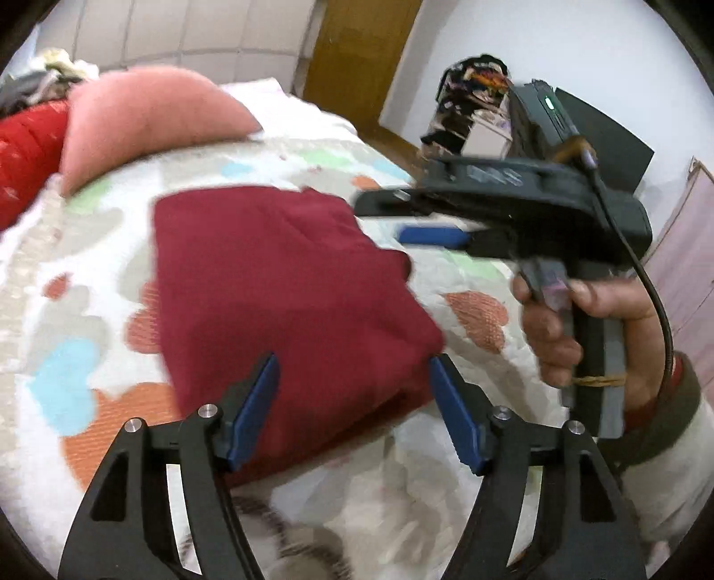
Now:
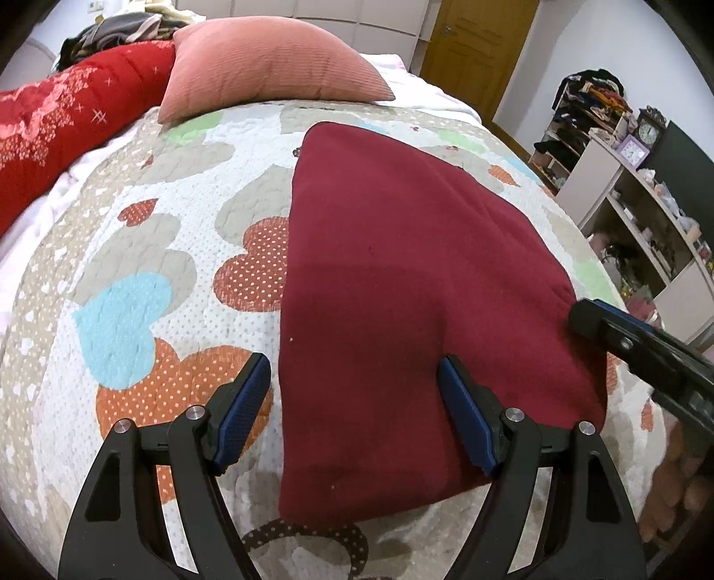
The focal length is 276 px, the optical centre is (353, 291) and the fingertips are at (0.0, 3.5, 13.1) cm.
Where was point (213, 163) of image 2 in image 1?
[108, 231]
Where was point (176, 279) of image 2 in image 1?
[96, 340]
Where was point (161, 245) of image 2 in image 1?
[80, 313]
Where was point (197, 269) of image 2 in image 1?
[110, 328]
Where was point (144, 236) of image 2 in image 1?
[65, 308]
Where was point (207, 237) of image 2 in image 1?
[112, 300]
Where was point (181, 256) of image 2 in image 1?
[96, 320]
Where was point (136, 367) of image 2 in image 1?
[84, 415]
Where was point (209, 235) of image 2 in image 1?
[114, 298]
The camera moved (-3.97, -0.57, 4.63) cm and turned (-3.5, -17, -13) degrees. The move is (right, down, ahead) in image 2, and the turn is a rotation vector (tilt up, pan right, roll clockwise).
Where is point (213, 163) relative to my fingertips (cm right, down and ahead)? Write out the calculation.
Same point in image 1: (108, 231)
Lens distortion: too large to triangulate
Depth by eye ≈ 25.6 cm
Right of the camera ≈ -15.6 cm
Down from the camera ≈ -14.3 cm
From the fingertips = (right, down, depth) - fingertips = (-15.6, -14.3, 25.6) - (0.0, 3.5, 13.1) = (-15.6, -17.8, 12.5) cm
Between the fingers? no
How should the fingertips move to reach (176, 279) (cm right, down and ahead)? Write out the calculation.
Same point in image 1: (96, 340)
Lens distortion: too large to triangulate
Depth by eye ≈ 16.3 cm
Right of the camera ≈ -12.3 cm
Down from the camera ≈ -0.8 cm
From the fingertips = (right, down, depth) - fingertips = (-12.3, -0.8, 16.3) - (0.0, 3.5, 13.1) = (-12.3, -4.3, 3.2) cm
Between the fingers? no
